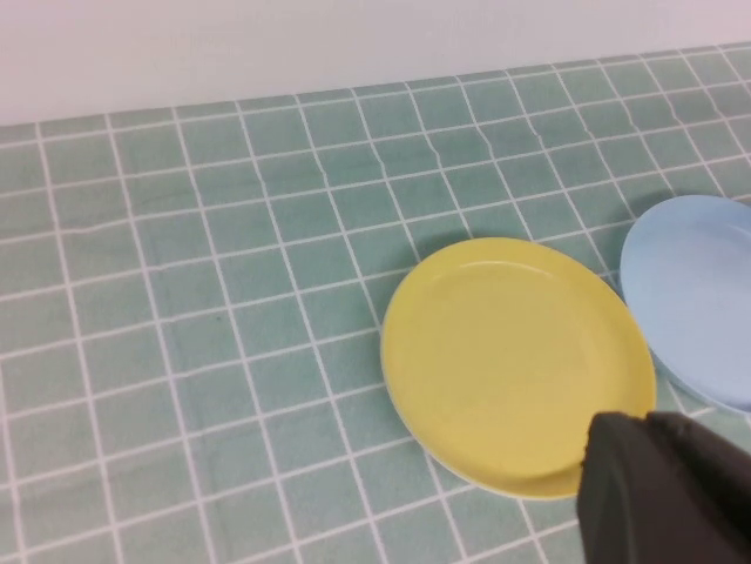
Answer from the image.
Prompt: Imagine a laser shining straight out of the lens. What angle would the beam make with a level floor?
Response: Approximately 58°.

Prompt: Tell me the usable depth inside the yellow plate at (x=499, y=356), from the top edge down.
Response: Approximately 1.4 centimetres.

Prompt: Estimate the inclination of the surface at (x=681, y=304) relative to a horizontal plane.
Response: Approximately 3°.

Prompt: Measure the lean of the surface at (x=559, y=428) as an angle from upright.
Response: Approximately 87°.

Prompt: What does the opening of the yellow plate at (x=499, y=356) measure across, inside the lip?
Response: Approximately 18.9 centimetres.

